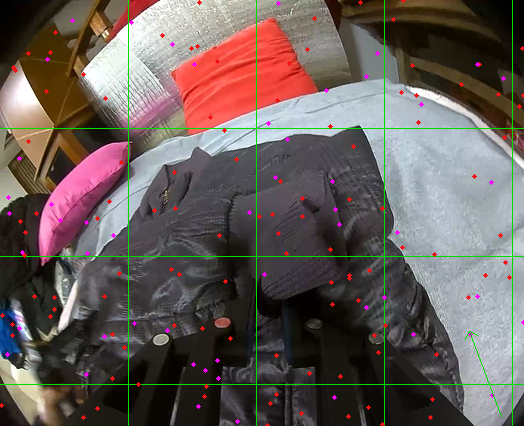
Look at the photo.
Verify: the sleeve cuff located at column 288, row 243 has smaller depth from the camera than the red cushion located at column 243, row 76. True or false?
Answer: true
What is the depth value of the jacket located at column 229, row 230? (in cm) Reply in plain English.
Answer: 16.4 centimeters.
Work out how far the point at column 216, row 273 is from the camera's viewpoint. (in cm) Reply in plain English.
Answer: It's 14.4 centimeters away.
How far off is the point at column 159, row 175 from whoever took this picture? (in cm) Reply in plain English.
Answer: Its depth is about 34.9 centimeters.
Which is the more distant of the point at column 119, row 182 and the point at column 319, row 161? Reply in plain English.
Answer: Farther: the point at column 119, row 182
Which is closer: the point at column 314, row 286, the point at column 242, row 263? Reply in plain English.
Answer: I'd say the point at column 314, row 286.
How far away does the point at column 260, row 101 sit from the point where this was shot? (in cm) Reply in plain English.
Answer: Close to 43.7 centimeters.
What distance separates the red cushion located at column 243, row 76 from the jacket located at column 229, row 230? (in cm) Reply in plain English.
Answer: About 50.6 centimeters, straight-line.
